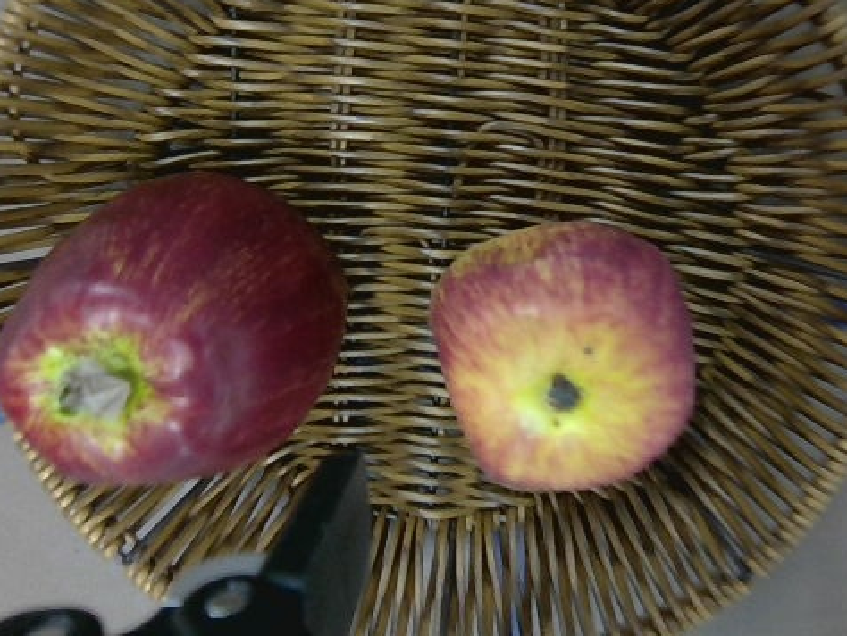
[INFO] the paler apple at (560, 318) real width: 6.1 centimeters
